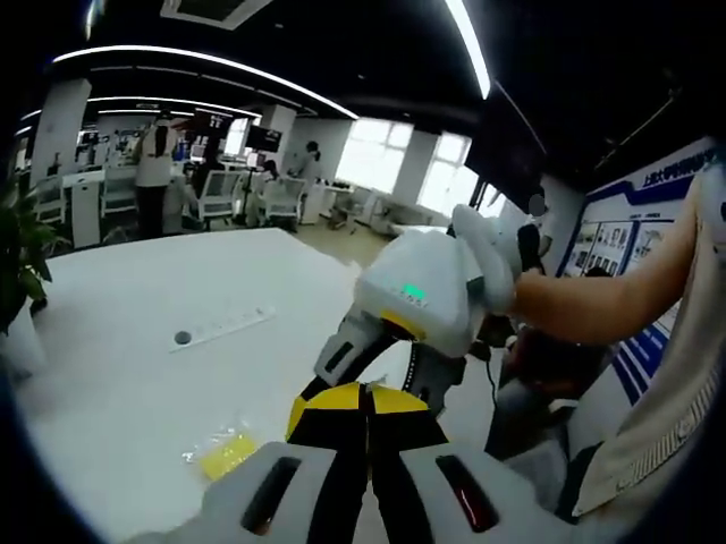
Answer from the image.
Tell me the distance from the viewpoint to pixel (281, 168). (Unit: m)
About 6.20 m.
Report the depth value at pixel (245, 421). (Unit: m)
The camera is 0.29 m from pixel (245, 421).
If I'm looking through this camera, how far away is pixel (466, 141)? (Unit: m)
Its depth is about 4.17 m.
